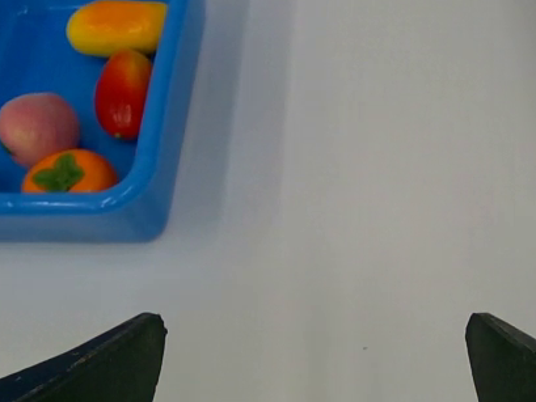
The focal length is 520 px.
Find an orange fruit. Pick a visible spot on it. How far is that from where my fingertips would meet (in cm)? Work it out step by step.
Where the fingertips would meet: at (313, 321), depth ≈ 14.9 cm
Orange fruit: at (74, 169), depth ≈ 46.3 cm
Forward = object depth − fingertip depth = 46.3 − 14.9 = 31.4 cm
Right of the fingertips ≈ -22.5 cm
Down from the fingertips ≈ -9.5 cm
Distance = √(forward² + right² + down²) = √(31.4² + (-22.5)² + (-9.5)²) = 39.8 cm
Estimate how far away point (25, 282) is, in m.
0.488
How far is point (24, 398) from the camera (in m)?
0.083
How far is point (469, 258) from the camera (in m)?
0.480
